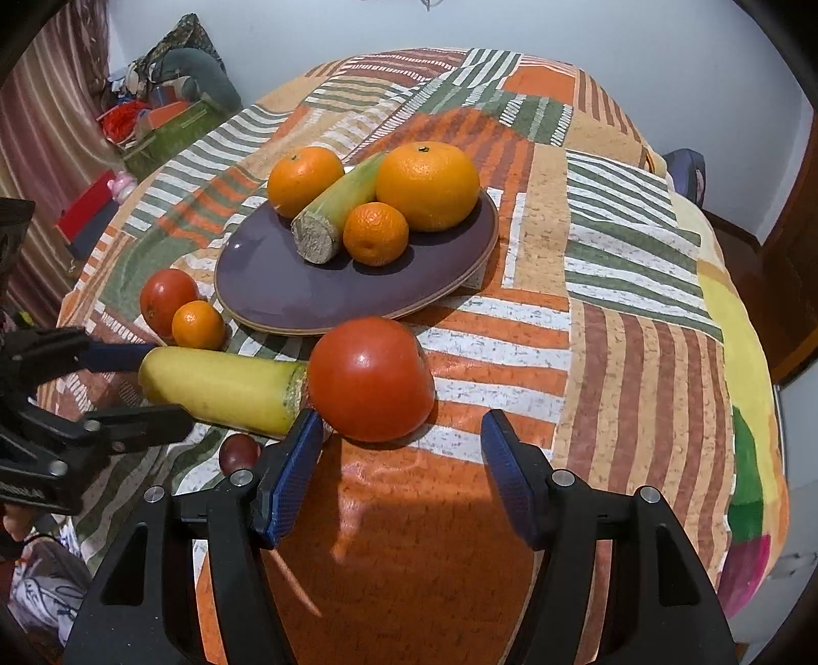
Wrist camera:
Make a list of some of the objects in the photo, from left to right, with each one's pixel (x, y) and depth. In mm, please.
1. red tomato: [167, 290], 155 mm
2. orange fruit: [197, 324], 149 mm
3. dark red grape: [237, 451], 107 mm
4. purple plate: [261, 279], 189 mm
5. orange fruit: [297, 179], 195 mm
6. orange fruit: [370, 379], 106 mm
7. orange fruit: [375, 234], 161 mm
8. orange fruit: [435, 185], 162 mm

